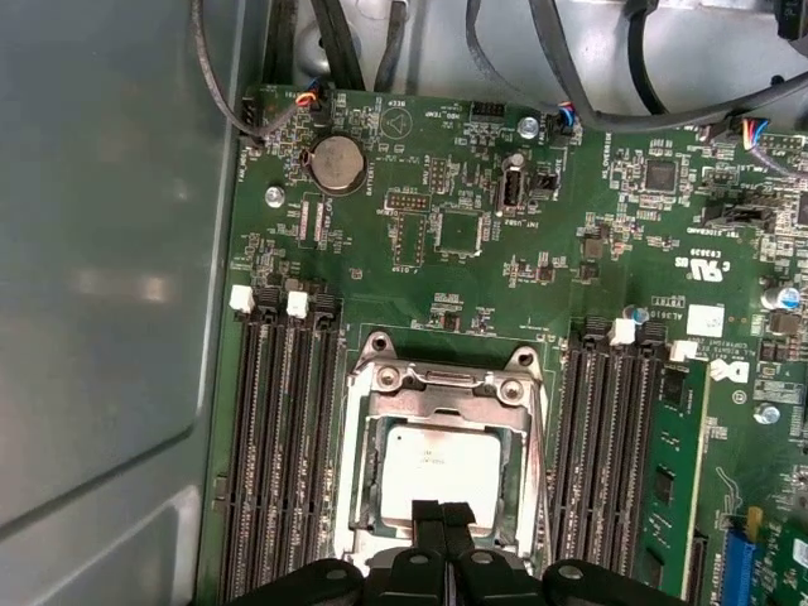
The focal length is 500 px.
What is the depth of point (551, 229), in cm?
19.0
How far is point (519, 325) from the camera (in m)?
0.190
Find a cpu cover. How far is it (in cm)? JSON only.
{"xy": [443, 394], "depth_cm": 18.5}
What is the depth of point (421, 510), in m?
0.143
